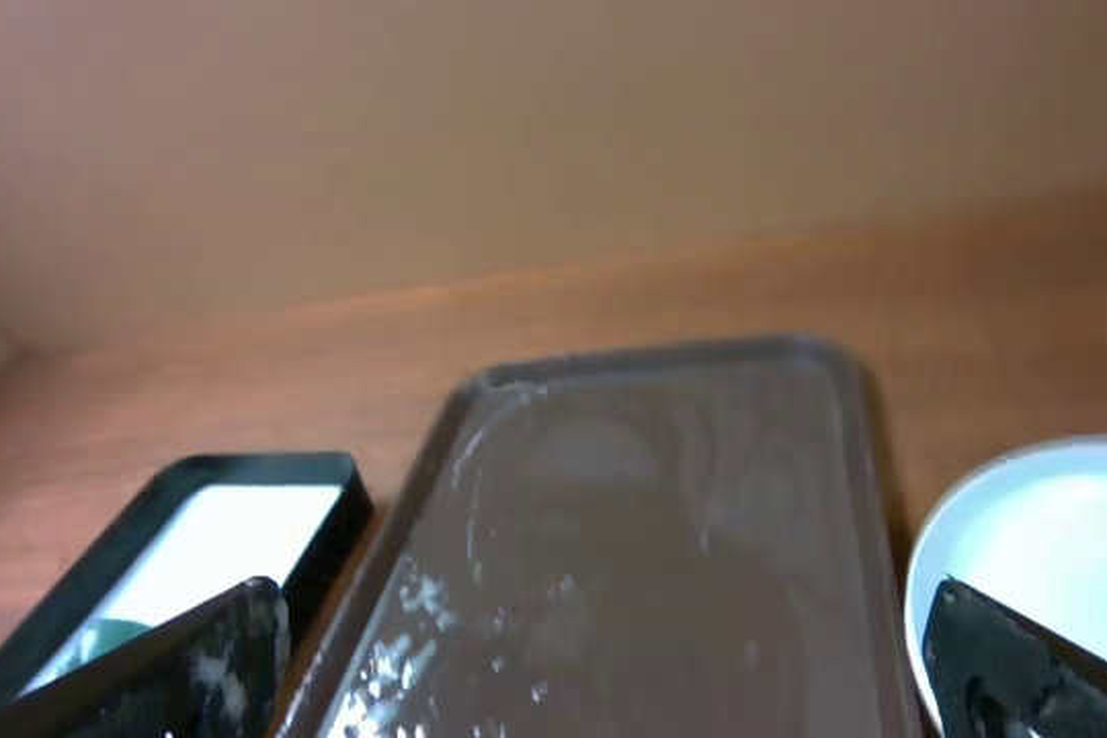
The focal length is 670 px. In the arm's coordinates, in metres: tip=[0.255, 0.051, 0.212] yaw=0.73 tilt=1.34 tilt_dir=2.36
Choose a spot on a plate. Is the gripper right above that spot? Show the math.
Plate: at (1105, 554)
Spot straight below the gripper: below the image
Error right in the image ≈ 0.173 m
Error up in the image ≈ 0.129 m
Image right, in the arm's axes = (cos(yaw), sin(yaw)) = (cos(0.73), sin(0.73)) = (0.745, 0.667)
Image up, in the arm's axes = (-sin(yaw), cos(yaw)) = (-0.667, 0.745)
Move = error right × image right + error up × image up = 0.173 × (0.745, 0.667) + 0.129 × (-0.667, 0.745) = (0.043, 0.211) m
Goal = tip + move = (0.255, 0.051) + (0.043, 0.211) = (0.298, 0.262) m
Distance to move = √(0.043² + 0.211²) = 0.215 m
Lined up (within 0.02 m)? 0.215 ≥ 0.02, so no
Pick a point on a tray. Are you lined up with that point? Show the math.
Tray: at (654, 511)
Spot straight below the gripper: below the image
Error right in the image ≈ -0.032 m
Error up in the image ≈ 0.203 m
Image right, in the arm's axes = (cos(yaw), sin(yaw)) = (cos(0.73), sin(0.73)) = (0.745, 0.667)
Image up, in the arm's axes = (-sin(yaw), cos(yaw)) = (-0.667, 0.745)
Move = error right × image right + error up × image up = -0.032 × (0.745, 0.667) + 0.203 × (-0.667, 0.745) = (-0.159, 0.130) m
Goal = tip + move = (0.255, 0.051) + (-0.159, 0.130) = (0.096, 0.181) m
Distance to move = √((-0.159)² + 0.130²) = 0.205 m
Lined up (within 0.02 m)? 0.205 ≥ 0.02, so no
